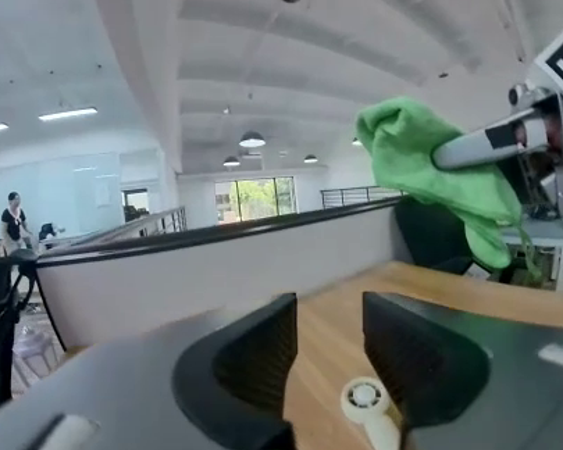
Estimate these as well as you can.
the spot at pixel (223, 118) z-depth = 5.48 m.
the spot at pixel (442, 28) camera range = 1.90 m.
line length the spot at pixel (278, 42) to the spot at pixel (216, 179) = 4.28 m.
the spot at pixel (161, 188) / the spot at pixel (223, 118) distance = 2.52 m.
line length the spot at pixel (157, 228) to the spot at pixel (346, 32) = 4.18 m.
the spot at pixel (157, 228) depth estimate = 2.64 m.
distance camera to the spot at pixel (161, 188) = 4.57 m.
